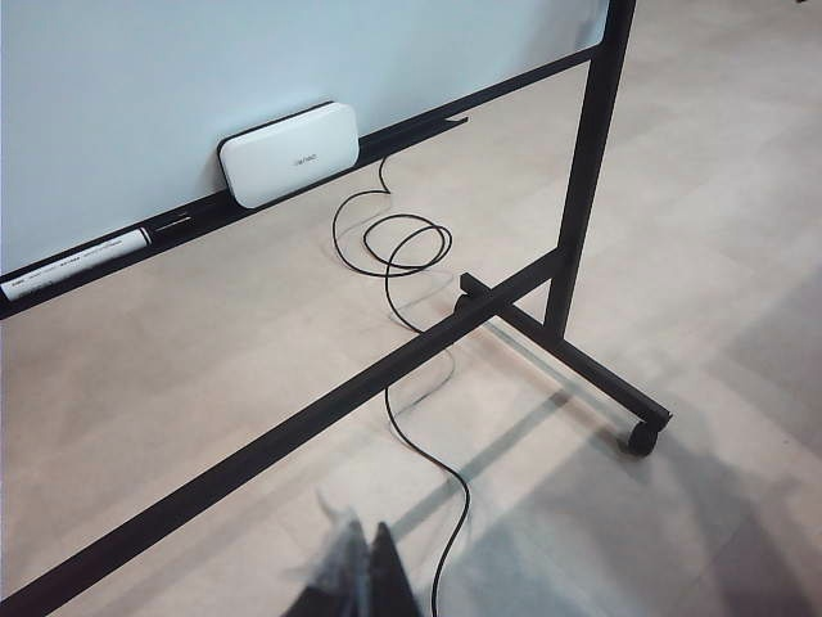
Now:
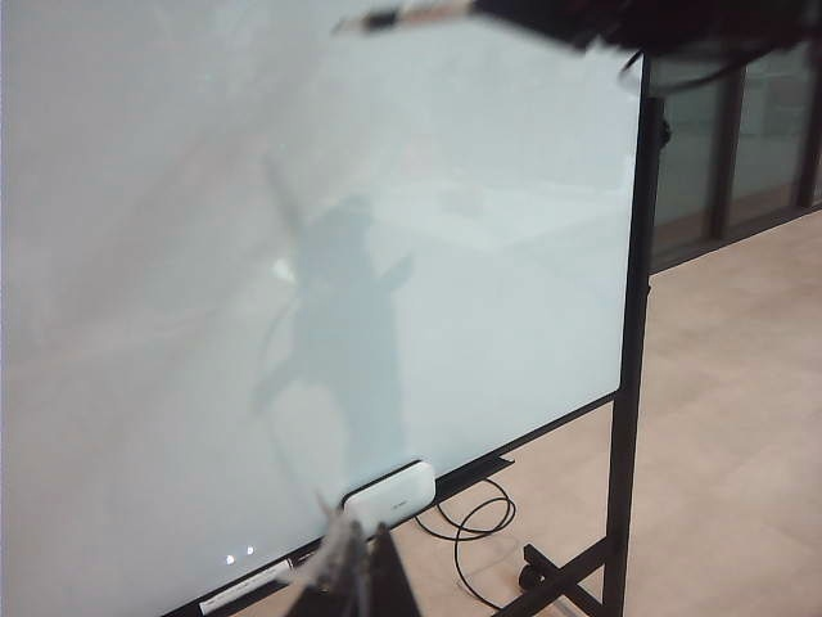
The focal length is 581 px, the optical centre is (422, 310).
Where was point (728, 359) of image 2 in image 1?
[683, 91]
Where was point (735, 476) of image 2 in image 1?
[681, 205]
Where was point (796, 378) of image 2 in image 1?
[751, 109]
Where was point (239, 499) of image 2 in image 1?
[28, 117]
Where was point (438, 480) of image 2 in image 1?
[362, 140]
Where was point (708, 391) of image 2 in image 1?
[659, 123]
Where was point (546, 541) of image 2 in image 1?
[483, 271]
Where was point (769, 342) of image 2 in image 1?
[726, 74]
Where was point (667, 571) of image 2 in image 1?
[607, 295]
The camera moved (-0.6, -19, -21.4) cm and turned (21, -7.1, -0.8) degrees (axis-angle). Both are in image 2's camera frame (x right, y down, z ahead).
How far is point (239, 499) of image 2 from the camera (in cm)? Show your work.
Same point in image 1: (28, 117)
Lens distortion: small
Corrected for the turn = (28, 117) rotated by (-21, 7.1, 0.8) degrees = (143, 338)
Disparity in y = 338 − 499 = -161 px
Pixels from centre = 338 − 310 = 28 px
Depth = (focal length × move down − pixels from centre × move ahead) / disparity = (581 × (-19) − 28 × (-21.4)) / (-161) = (-11039 − (-599.2)) / (-161) = -10439.8 / (-161) = 64.8 cm
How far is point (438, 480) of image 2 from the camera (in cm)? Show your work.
Same point in image 1: (362, 140)
Lens distortion: small
Corrected for the turn = (362, 140) rotated by (-21, 7.1, 0.8) degrees = (437, 358)
Disparity in y = 358 − 480 = -122 px
Pixels from centre = 358 − 310 = 48 px
Depth = (focal length × move down − pixels from centre × move ahead) / disparity = (581 × (-19) − 48 × (-21.4)) / (-122) = (-11039 − (-1027.2)) / (-122) = -10011.8 / (-122) = 82.1 cm
